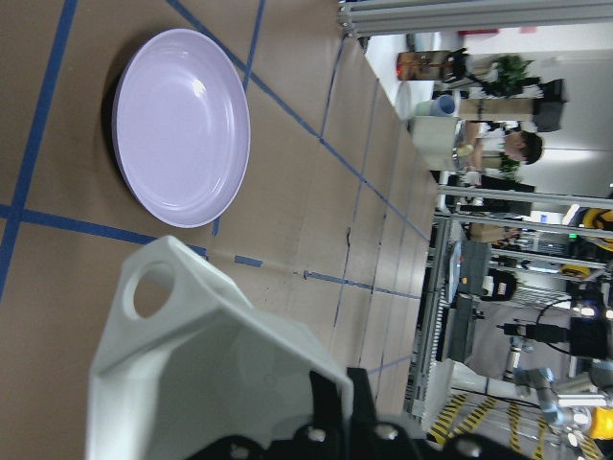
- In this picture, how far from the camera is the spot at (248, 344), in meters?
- 0.213 meters
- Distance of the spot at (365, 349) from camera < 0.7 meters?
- no
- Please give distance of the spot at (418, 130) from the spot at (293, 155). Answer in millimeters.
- 948 millimeters
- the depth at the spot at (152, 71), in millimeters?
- 413 millimeters
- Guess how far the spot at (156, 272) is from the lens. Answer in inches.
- 6.3 inches
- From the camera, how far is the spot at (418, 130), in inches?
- 60.2 inches
